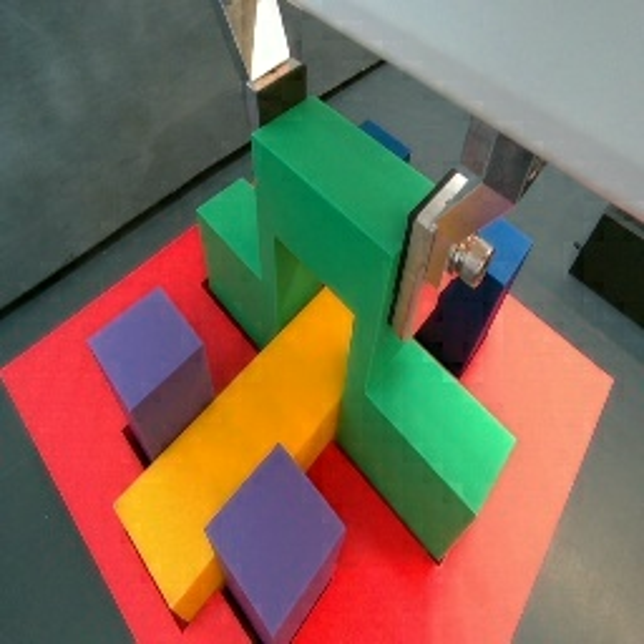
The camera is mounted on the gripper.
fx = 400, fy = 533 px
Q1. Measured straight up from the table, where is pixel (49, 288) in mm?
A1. Its height is 0 mm.

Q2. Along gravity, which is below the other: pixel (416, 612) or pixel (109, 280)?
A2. It's pixel (109, 280).

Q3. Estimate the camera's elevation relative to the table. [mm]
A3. The camera is at 227 mm.

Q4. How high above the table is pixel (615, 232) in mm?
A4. Its height is 42 mm.

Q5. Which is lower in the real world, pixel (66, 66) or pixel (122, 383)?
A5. It's pixel (66, 66).

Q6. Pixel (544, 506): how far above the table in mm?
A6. It's 53 mm up.

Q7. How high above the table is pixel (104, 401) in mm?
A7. It's 54 mm up.

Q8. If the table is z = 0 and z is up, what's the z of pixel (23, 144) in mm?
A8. It's 57 mm up.

